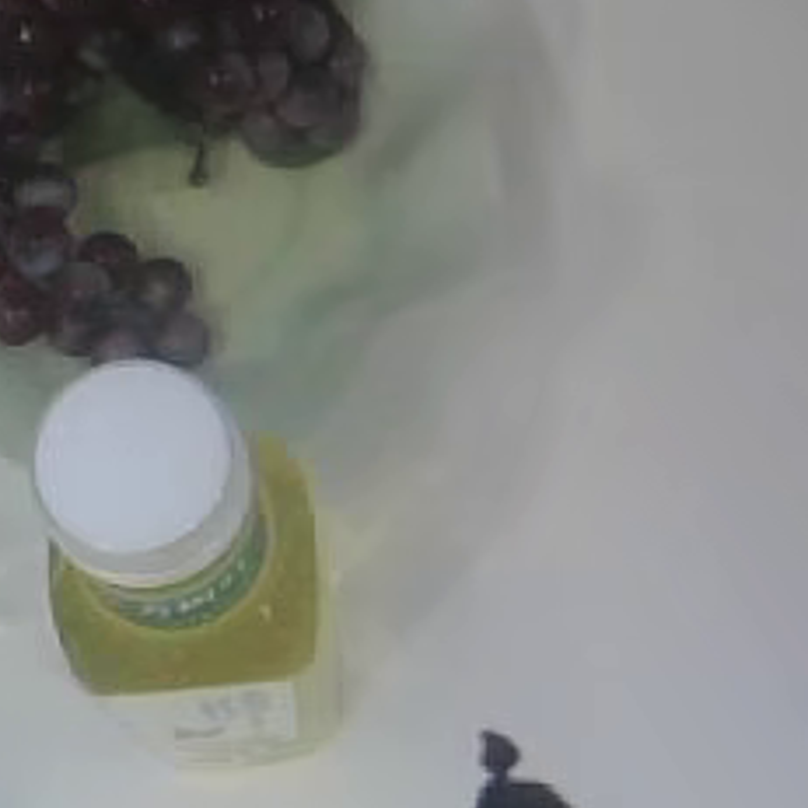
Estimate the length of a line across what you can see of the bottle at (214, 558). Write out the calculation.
Real span ≈ 5.9 cm
Edge pixels: (51, 581), (315, 545)
Span in pixels = √((315 − 51)² + (581 − 545)²) = 266 px
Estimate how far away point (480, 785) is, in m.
0.494
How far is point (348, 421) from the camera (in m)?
0.532
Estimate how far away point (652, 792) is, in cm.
48.7
